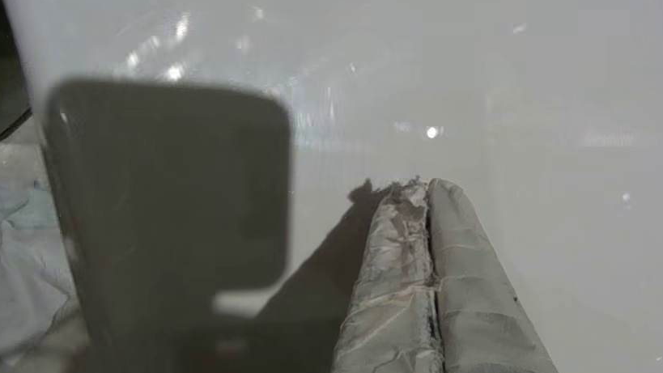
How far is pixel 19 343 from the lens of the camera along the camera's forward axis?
550 mm

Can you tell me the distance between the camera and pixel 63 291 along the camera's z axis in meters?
0.55

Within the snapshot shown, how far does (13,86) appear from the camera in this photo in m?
0.46

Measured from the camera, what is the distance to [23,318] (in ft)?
1.79

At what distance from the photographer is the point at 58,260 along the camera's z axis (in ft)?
1.78
